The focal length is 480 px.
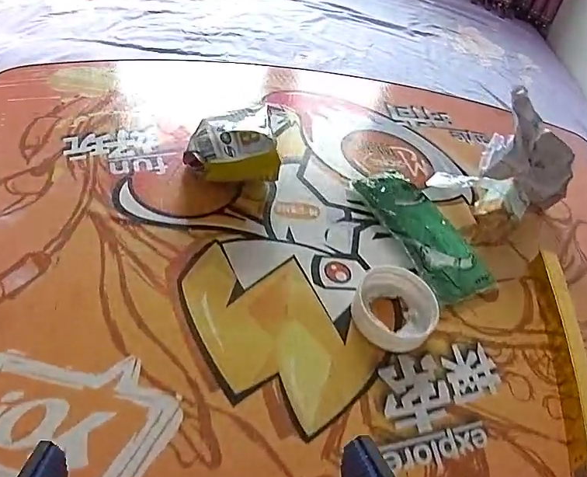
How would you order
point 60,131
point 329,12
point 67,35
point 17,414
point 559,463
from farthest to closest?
point 329,12 > point 67,35 > point 60,131 > point 559,463 > point 17,414

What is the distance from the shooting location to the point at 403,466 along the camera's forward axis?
16.9 centimetres

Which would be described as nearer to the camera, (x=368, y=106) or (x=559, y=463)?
(x=559, y=463)

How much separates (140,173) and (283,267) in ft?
0.309

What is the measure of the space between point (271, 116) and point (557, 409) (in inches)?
9.53

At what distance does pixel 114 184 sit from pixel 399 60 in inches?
37.47

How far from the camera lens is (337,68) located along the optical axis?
3.042 feet

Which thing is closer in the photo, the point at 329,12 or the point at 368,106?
the point at 368,106

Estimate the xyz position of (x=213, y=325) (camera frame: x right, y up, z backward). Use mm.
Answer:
(-33, -36, -193)

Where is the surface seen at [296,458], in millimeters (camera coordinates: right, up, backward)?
(3, -80, -162)

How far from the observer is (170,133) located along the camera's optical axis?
0.277 m

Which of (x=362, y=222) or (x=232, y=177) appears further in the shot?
(x=362, y=222)

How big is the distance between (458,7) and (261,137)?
1508mm

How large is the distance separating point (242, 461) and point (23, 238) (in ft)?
0.477

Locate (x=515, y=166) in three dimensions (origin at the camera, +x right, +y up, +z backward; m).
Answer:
(0.149, 0.052, -0.294)

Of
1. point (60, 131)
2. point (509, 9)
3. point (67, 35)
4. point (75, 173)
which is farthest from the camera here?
point (509, 9)

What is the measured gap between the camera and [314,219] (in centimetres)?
24.9

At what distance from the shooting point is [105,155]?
25.2 centimetres

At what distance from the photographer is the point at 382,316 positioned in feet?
0.708

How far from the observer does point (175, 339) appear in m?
0.184

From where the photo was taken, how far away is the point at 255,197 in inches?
9.88

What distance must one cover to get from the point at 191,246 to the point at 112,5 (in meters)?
0.983

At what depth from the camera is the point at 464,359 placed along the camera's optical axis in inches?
8.32
